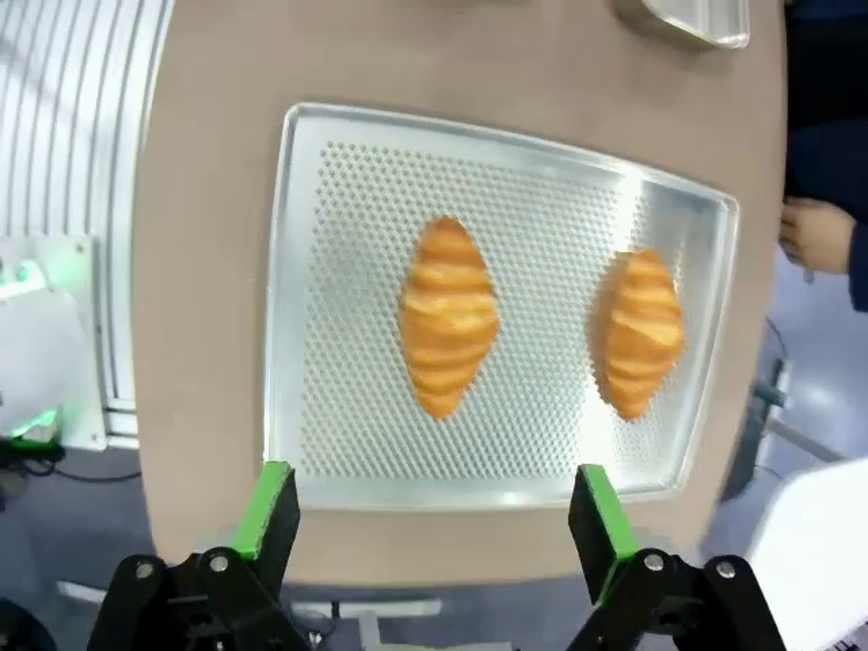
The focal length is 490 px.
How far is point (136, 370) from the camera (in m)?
0.340
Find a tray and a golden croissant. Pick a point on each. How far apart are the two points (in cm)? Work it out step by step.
Tray: pixel (547, 209), depth ≈ 37.5 cm
Golden croissant: pixel (450, 324), depth ≈ 33.0 cm
Difference across the image ≈ 12.1 cm
Depth difference = 37.5 - 33.0 = 4.5 cm
Straight-line distance = sqrt(difference across the image^2 + depth difference^2) = sqrt(12.1^2 + 4.5^2) = 12.9 cm
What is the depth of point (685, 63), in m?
0.369
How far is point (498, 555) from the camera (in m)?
0.443
